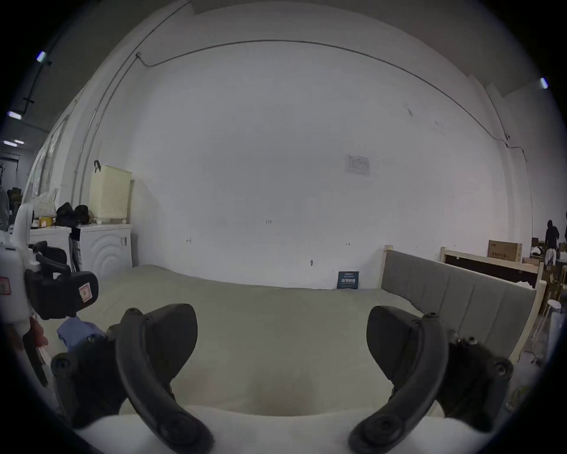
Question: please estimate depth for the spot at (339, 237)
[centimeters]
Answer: 122.0 cm

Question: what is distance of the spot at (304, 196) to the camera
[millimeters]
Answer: 1211 mm

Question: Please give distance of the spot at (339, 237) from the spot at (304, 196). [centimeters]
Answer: 40.4 cm

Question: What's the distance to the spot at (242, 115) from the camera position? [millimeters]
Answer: 1186 mm

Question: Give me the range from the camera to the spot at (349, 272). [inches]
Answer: 48.0 in

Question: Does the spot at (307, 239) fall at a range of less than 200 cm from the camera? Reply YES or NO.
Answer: YES

